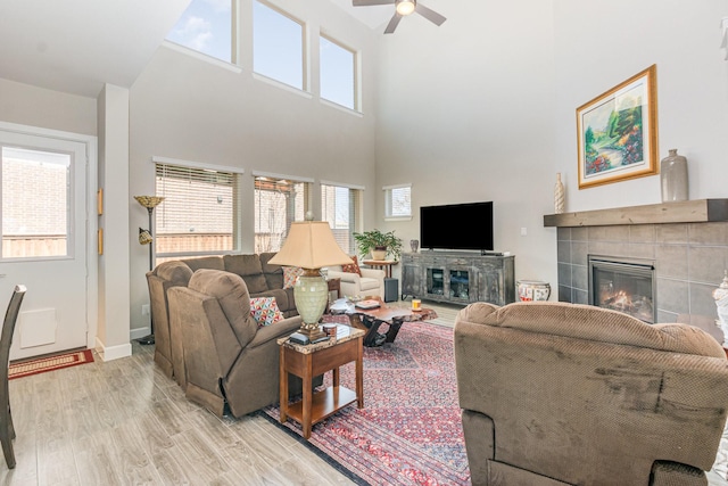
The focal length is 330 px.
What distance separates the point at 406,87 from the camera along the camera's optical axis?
21.9ft

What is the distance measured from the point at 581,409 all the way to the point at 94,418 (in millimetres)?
2888

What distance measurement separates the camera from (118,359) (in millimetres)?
3340

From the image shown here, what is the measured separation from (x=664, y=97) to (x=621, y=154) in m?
0.63

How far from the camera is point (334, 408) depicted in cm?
222

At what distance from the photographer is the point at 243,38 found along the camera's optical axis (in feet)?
16.5

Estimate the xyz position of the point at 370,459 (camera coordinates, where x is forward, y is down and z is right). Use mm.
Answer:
(1828, 1189, 34)

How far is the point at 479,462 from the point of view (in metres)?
1.43

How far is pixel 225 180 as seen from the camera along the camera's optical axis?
491 cm

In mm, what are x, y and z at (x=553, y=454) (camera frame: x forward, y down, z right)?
(1257, 801, 717)

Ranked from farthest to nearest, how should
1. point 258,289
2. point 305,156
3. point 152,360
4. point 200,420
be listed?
point 305,156 → point 258,289 → point 152,360 → point 200,420

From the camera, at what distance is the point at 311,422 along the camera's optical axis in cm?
202

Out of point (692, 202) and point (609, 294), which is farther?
point (609, 294)

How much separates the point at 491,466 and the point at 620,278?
3159 mm

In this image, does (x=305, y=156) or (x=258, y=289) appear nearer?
(x=258, y=289)

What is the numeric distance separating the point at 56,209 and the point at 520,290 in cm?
575

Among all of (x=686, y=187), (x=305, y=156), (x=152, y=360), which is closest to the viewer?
(x=686, y=187)

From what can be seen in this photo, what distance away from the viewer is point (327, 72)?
6.41m

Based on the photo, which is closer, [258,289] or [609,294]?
[609,294]

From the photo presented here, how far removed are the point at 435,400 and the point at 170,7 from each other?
337 centimetres

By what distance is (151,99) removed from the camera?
13.6 ft

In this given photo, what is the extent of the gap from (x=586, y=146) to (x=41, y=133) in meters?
5.89

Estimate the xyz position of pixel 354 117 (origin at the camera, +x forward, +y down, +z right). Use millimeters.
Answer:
(6785, -2556, -197)
